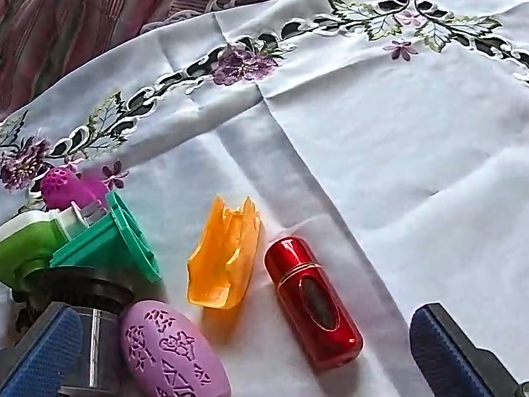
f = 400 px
If the glossy red bottle @ [314, 302] and the orange clip @ [225, 255] exchange spots in this image, where does the glossy red bottle @ [314, 302] sit relative to the orange clip @ [225, 255], left or right?
Options: left | right
=> left
After a horizontal flip of the image, would the glossy red bottle @ [314, 302] sit on the right side of the orange clip @ [225, 255]?
Options: yes | no
=> no
Should a rope on the green cone @ [117, 242] be pulled rightwards to centre it in the frame?
Options: no | yes
=> yes
If this photo were mirrored side-to-side, on which side of centre would the green cone @ [117, 242] be: right or left?
Options: left | right
=> right
